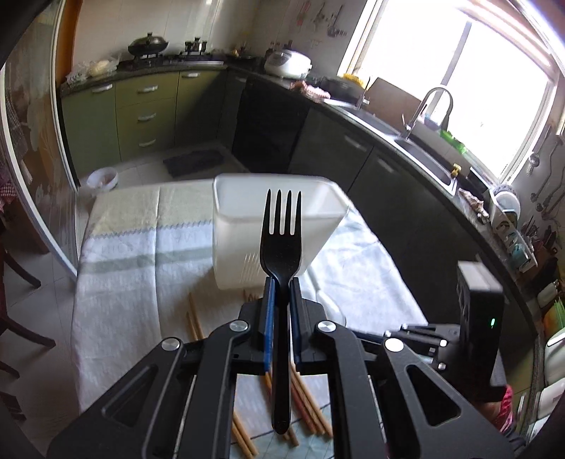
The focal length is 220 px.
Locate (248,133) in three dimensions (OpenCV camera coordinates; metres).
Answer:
(-0.228, -0.694, 1.429)

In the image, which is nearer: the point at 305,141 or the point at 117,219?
the point at 117,219

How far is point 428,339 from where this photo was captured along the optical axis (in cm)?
16.1

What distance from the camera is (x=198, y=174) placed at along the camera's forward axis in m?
1.523

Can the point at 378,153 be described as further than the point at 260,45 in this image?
No

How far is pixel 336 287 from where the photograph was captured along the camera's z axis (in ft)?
1.176

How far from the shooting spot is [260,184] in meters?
0.241

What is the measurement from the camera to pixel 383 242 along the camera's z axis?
0.966 m

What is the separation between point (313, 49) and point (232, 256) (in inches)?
73.21

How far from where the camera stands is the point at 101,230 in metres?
0.292

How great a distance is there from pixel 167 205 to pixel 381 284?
0.442 metres

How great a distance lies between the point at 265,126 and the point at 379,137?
74.9cm

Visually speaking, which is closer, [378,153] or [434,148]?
[378,153]

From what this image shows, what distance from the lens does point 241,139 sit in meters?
1.521

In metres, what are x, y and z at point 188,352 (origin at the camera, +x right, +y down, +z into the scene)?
(-0.035, 0.046, 0.068)

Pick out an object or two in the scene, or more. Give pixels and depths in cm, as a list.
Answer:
- sink (425,158): 98.6 cm
- black plastic fork (281,240): 13.7 cm
- white slotted utensil holder (247,233): 20.6 cm

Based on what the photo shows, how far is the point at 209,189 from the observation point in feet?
1.416

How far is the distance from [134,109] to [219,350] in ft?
5.486
